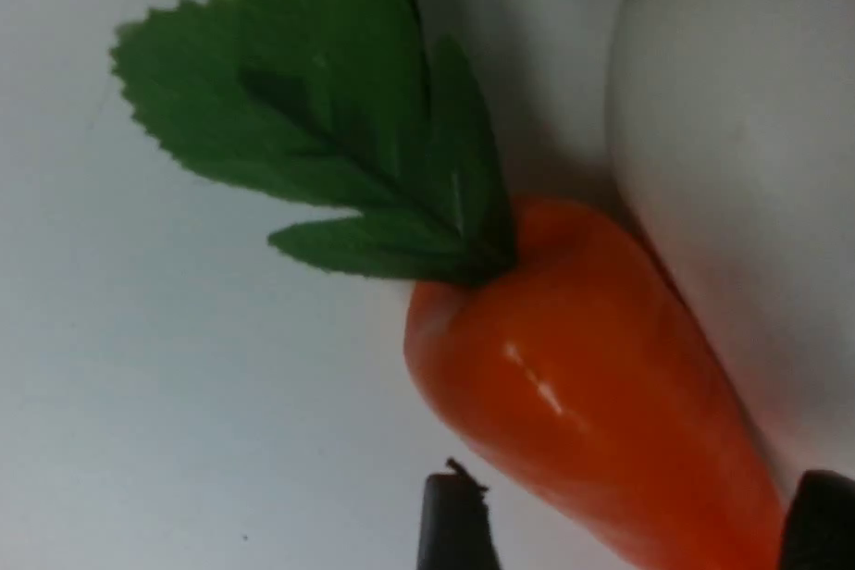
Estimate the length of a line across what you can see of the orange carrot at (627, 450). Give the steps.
True size ≈ 3.5 cm
Endpoints: (557, 509), (723, 371)
Size in the image = √((723 - 557)² + (509 - 371)²) = 216 px
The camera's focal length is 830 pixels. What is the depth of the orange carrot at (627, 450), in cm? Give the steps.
Distance = focal length · true size / size in the image = 830 · 3.5 / 216 = 13.4 cm
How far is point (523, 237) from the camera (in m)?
0.133
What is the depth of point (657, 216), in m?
0.129
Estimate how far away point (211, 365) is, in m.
0.160
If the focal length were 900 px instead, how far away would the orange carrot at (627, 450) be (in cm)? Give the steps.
Distance = focal length · true size / size in the image = 900 · 3.5 / 216 = 14.6 cm
